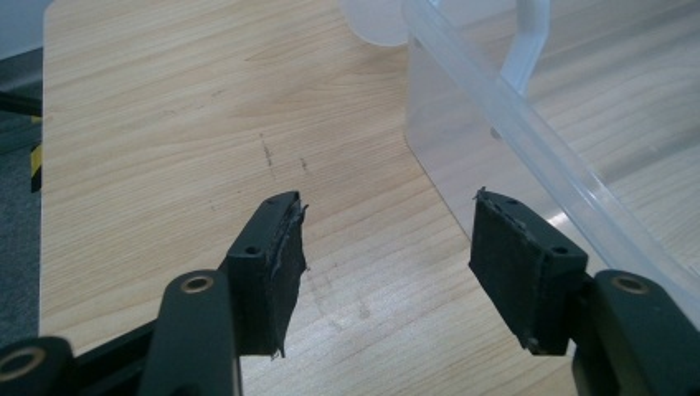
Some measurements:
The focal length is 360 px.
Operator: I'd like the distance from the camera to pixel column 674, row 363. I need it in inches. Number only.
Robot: 2.0
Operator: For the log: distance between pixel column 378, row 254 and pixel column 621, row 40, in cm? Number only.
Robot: 25.3
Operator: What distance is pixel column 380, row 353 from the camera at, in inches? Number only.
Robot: 7.0
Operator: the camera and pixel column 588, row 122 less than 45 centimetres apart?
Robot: yes
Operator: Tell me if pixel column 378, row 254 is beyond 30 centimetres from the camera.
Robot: no
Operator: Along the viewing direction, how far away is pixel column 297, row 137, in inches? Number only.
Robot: 9.7
